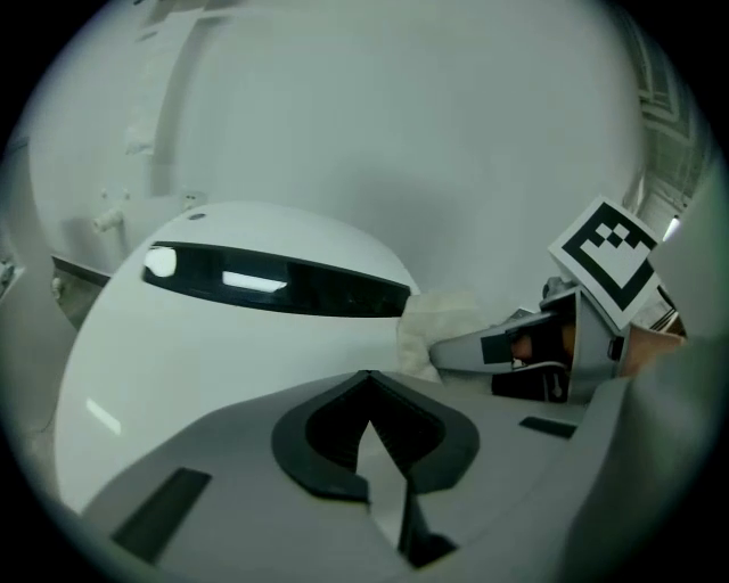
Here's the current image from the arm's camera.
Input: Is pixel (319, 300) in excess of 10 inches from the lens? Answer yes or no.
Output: no
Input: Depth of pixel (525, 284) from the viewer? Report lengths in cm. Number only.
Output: 76.3
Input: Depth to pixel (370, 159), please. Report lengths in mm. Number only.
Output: 323
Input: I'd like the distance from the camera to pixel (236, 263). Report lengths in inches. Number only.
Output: 4.9
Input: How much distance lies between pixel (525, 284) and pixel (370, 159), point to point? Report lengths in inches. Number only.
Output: 40.3
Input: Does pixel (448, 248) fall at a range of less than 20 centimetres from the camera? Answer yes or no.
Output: no
